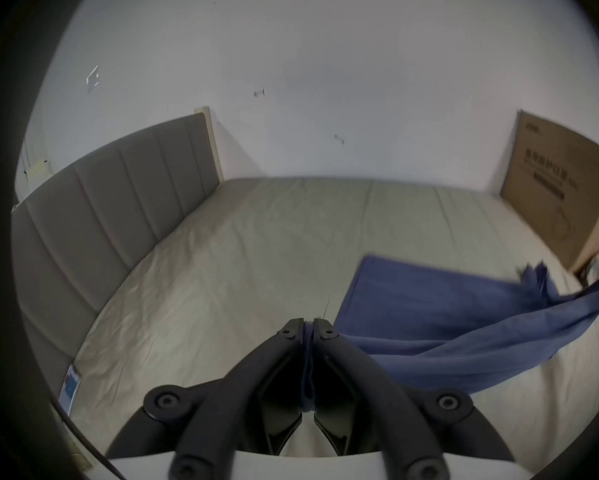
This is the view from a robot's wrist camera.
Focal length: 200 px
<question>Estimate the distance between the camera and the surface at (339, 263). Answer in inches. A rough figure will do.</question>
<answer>17 inches</answer>
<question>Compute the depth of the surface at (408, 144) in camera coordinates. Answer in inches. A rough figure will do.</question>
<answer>28 inches</answer>
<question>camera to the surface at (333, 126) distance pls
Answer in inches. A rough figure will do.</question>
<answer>29 inches</answer>
